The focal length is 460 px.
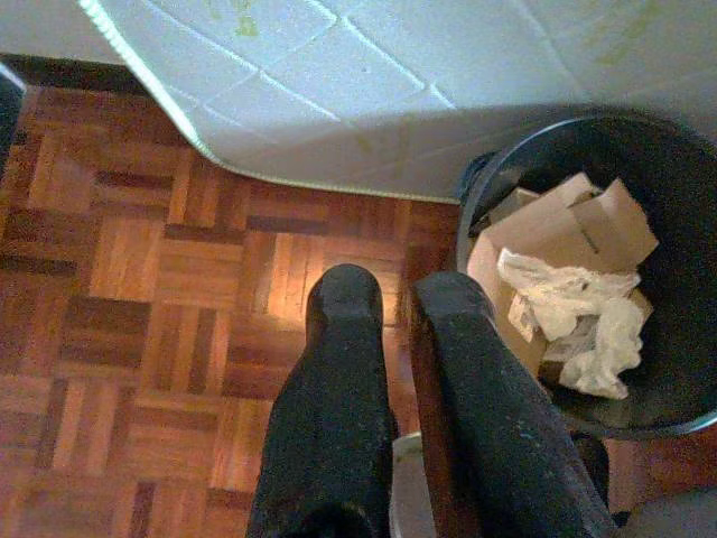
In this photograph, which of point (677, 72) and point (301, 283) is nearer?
point (677, 72)

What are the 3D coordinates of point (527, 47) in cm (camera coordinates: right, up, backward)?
(13.1, 17.2, -34.8)

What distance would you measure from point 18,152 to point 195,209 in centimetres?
30.6

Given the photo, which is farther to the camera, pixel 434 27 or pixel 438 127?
pixel 438 127

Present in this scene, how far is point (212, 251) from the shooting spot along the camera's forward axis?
68.8 centimetres

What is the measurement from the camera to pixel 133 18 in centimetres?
35.3

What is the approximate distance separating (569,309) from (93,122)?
75.7 centimetres

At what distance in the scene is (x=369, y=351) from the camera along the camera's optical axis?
0.071 meters

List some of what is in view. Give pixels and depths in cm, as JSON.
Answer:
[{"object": "bin", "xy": [683, 168], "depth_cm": 43.4}]

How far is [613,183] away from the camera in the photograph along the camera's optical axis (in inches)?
18.49

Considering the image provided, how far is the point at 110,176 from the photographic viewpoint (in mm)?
711

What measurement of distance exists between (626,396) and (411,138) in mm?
356

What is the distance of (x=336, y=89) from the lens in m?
0.429

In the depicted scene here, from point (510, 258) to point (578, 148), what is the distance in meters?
0.137

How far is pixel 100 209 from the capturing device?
70.2cm

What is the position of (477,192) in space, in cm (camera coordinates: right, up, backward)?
(10.8, 7.0, -41.0)

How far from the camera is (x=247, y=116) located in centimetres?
49.7
